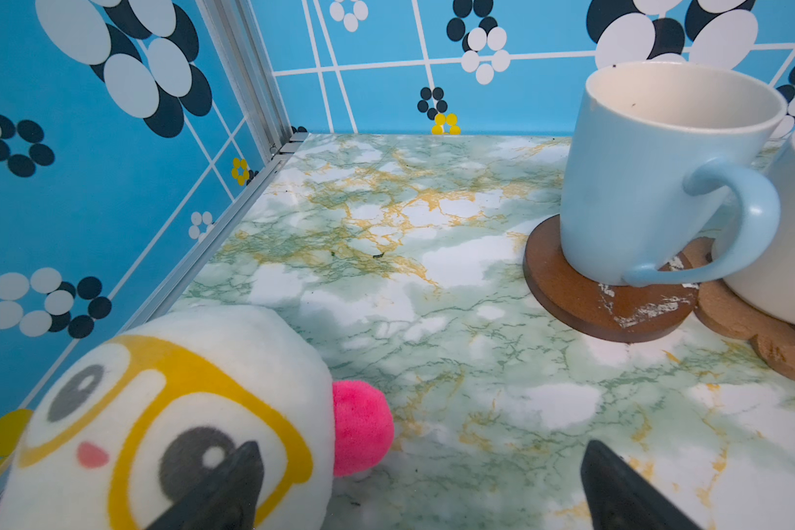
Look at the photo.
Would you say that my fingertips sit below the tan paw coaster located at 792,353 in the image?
Yes
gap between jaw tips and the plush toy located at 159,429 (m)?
0.082 m
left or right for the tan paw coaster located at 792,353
Right
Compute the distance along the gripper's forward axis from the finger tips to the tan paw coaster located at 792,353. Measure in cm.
8.7 cm
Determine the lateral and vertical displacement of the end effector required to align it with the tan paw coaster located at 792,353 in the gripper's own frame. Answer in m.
Right 0.219 m, down 0.037 m
